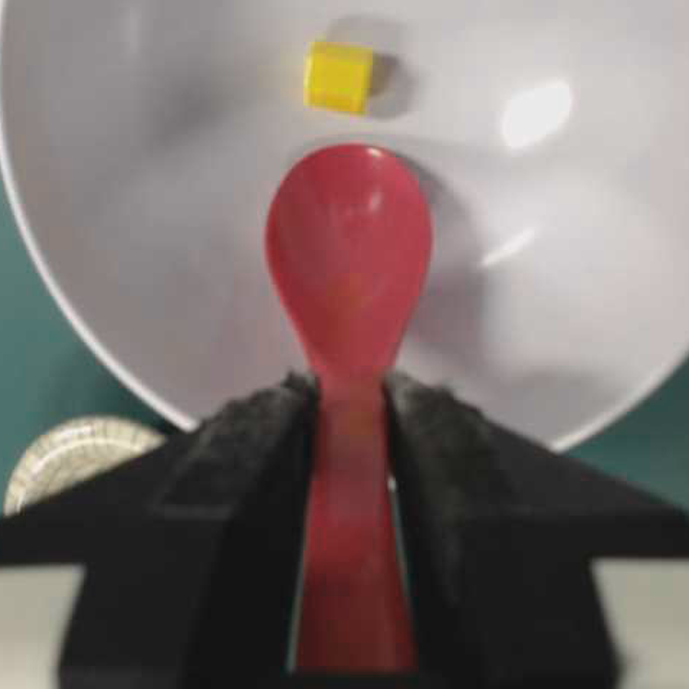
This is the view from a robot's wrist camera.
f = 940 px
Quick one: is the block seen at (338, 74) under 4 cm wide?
yes
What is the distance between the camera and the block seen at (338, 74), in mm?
224
